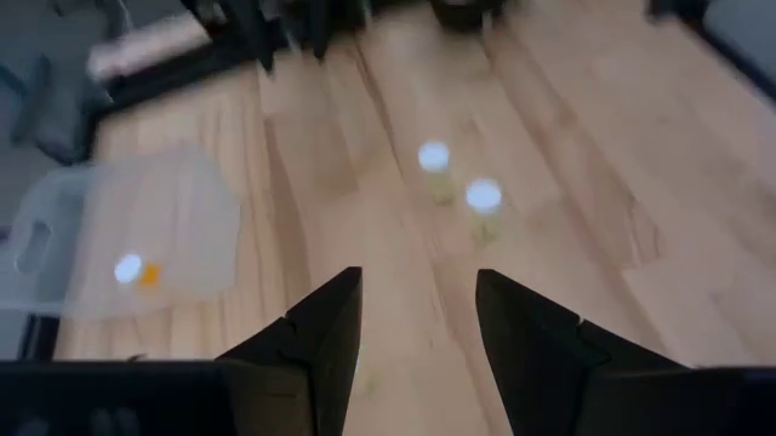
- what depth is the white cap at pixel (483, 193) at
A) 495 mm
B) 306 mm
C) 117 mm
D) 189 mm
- B)
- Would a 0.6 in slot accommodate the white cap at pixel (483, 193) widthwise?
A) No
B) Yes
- A)
